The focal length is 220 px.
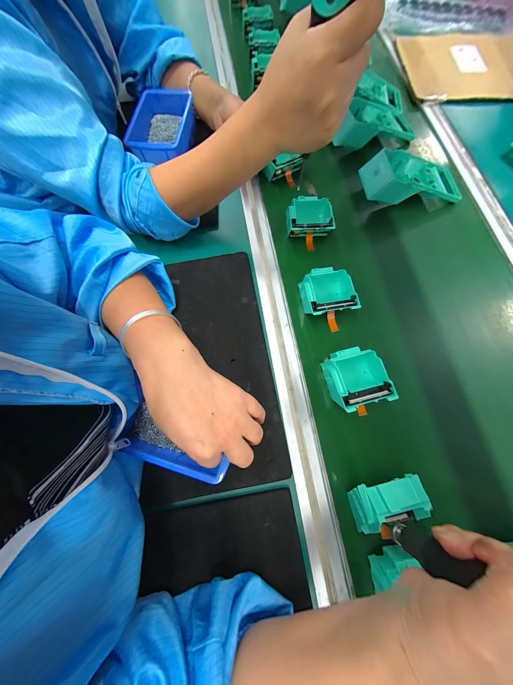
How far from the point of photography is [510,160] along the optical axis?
467mm

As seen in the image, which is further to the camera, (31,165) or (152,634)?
(31,165)

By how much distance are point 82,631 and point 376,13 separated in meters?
0.512

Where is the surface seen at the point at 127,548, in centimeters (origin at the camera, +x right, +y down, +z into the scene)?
(-12.0, 19.2, 20.3)

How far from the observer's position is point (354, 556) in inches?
10.59

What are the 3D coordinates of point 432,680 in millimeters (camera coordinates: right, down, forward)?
(106, 203, 131)

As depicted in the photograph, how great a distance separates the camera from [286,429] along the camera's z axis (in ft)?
0.984

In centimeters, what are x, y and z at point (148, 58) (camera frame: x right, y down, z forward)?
(-20.9, -55.1, 42.2)

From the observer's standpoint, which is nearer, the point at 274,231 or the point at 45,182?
the point at 45,182

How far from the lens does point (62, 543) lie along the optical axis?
0.492 feet

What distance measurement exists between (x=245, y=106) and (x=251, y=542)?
1.623 feet

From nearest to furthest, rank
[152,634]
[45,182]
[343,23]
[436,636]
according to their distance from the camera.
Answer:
1. [436,636]
2. [343,23]
3. [152,634]
4. [45,182]

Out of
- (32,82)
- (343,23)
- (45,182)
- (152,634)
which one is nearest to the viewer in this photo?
(343,23)

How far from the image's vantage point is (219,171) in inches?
11.45

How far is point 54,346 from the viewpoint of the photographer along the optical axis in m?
0.188

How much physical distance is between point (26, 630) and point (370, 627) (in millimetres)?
231

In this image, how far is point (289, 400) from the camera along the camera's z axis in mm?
311

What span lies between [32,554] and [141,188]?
0.377 meters

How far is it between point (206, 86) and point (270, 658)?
78.5 cm

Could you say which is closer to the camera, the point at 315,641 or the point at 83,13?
the point at 315,641

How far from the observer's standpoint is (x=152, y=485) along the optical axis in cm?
27.1

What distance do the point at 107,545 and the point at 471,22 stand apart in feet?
4.283

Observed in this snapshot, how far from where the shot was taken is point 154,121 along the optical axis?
422 mm
